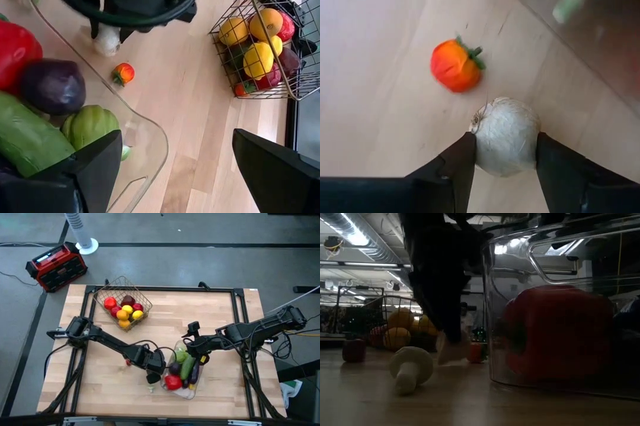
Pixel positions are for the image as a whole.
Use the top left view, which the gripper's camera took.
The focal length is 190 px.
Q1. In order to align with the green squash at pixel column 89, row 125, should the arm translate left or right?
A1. left

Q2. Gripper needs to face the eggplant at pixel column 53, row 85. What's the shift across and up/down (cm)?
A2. left 11.4 cm, then up 0.7 cm

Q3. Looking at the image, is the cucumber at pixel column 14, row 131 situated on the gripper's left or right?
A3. left

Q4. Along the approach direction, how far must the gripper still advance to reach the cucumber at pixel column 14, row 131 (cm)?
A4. 5.7 cm

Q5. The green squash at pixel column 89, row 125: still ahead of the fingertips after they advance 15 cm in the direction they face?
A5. no

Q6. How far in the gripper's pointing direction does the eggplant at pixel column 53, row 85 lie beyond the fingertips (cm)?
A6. 8.9 cm

